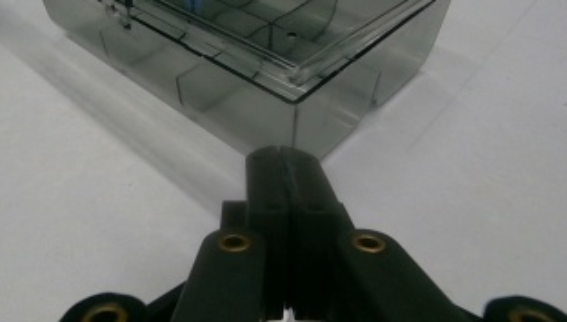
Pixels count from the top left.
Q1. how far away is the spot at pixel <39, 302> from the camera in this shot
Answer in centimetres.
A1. about 12 cm

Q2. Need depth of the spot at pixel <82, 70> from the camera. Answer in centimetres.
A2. about 21 cm

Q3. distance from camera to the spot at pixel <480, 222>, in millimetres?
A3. about 152 mm

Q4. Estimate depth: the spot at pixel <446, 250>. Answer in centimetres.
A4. about 14 cm

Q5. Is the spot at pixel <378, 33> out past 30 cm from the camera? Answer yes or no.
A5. no

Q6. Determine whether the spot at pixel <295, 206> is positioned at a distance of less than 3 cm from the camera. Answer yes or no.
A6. no

